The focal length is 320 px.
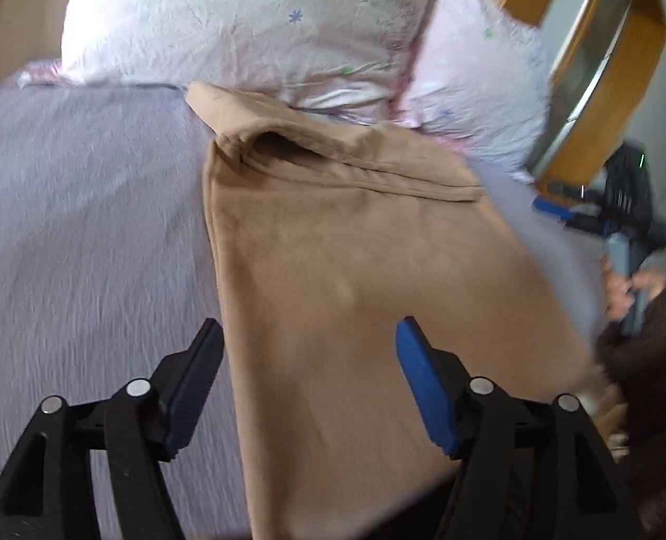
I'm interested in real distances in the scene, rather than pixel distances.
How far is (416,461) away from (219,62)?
1.454ft

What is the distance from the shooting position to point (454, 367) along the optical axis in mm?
89

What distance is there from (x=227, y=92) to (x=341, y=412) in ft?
1.127

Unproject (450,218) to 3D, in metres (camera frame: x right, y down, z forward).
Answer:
(0.143, -0.060, 0.367)

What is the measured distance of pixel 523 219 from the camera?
0.520 metres

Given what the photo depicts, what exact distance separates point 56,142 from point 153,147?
102mm

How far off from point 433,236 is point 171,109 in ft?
1.064

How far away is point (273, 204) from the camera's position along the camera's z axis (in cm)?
24.4

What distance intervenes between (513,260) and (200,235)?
361 mm

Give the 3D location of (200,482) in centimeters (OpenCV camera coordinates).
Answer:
(-5.4, 9.2, 10.7)

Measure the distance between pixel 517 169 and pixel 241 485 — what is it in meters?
0.906

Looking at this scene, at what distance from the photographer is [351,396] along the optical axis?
0.164 meters

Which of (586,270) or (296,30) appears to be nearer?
(296,30)

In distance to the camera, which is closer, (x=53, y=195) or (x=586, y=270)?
(x=53, y=195)

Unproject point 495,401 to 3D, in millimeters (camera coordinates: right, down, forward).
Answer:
(43, 35, 72)

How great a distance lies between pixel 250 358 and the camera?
153mm

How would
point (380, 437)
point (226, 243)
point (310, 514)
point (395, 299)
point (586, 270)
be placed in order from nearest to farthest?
point (310, 514), point (380, 437), point (226, 243), point (395, 299), point (586, 270)

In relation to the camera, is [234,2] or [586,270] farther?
[586,270]

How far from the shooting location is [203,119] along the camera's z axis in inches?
12.05

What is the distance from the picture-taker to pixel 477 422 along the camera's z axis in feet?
0.230

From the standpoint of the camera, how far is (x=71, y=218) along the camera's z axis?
0.159 m

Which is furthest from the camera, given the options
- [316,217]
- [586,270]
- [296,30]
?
[586,270]

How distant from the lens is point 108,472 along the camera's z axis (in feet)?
0.297
